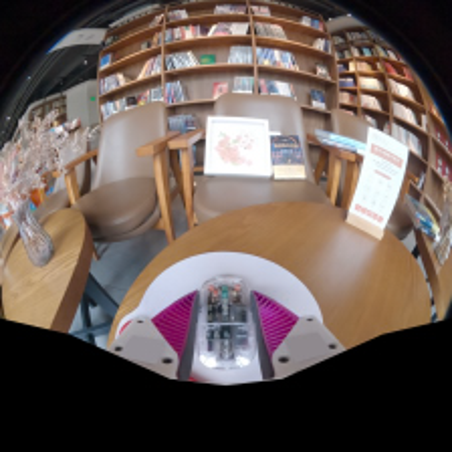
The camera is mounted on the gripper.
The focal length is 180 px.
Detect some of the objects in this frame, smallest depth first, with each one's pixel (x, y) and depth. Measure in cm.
white round plate: [188, 275], 24.1 cm
brown leather chair: [214, 196], 61.8 cm
brown leather chair: [130, 196], 66.3 cm
dark blue book: [287, 154], 74.3 cm
white framed picture: [235, 146], 76.0 cm
dark blue book: [271, 85], 124.6 cm
dark blue book: [317, 97], 132.1 cm

